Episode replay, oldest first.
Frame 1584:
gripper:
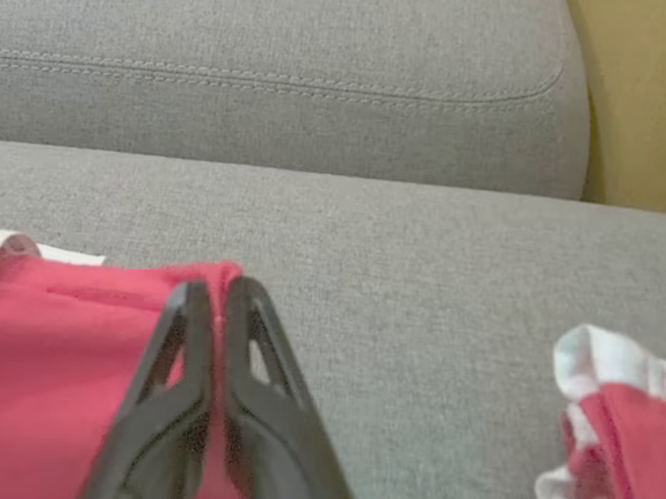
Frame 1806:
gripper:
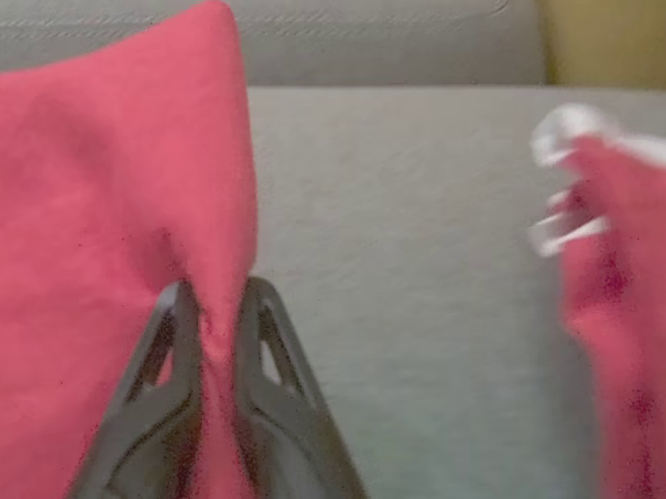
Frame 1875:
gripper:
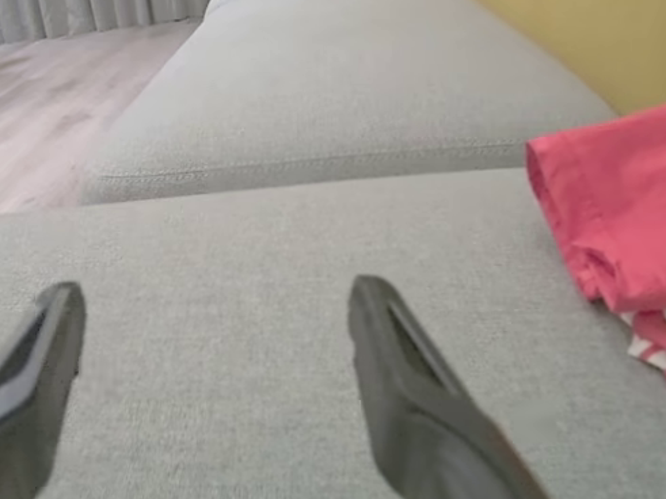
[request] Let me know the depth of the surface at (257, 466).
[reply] 0.234m
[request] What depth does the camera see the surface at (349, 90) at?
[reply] 0.712m
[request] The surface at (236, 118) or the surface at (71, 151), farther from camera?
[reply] The surface at (71, 151)
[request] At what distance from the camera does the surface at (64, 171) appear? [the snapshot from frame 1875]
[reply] 1.601m
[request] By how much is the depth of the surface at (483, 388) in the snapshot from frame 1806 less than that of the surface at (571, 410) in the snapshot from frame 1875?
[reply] 0.059m
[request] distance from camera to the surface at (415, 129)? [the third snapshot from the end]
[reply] 0.393m
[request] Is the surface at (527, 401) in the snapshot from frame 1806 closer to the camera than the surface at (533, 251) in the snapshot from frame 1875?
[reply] Yep
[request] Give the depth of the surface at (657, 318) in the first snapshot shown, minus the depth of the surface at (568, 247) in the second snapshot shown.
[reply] 0.068m
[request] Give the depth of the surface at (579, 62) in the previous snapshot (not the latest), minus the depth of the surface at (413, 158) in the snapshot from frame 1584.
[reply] 0.080m
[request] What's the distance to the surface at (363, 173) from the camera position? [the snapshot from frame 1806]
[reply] 0.261m
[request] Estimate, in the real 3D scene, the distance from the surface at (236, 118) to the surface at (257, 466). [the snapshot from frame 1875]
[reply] 0.503m
